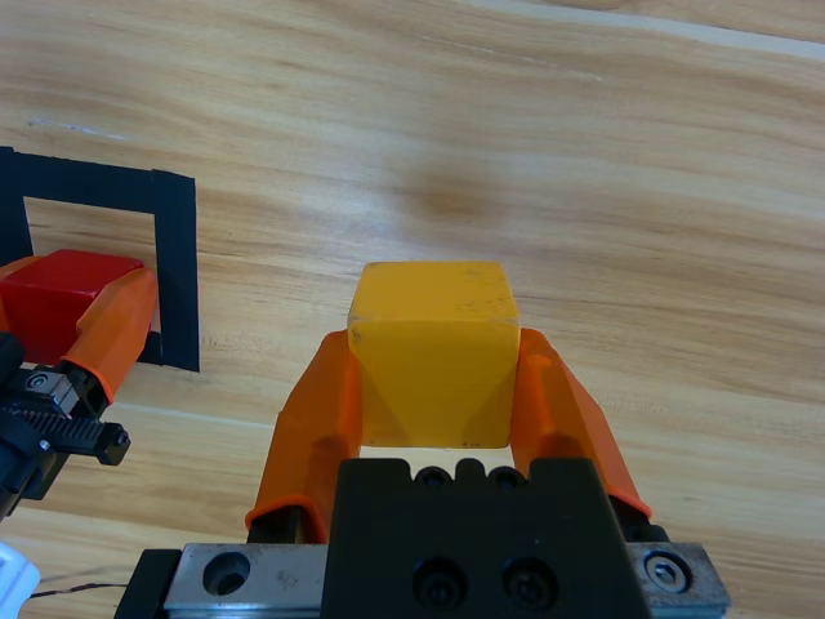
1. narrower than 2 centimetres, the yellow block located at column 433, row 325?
no
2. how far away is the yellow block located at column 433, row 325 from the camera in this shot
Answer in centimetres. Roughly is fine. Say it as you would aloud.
twelve centimetres
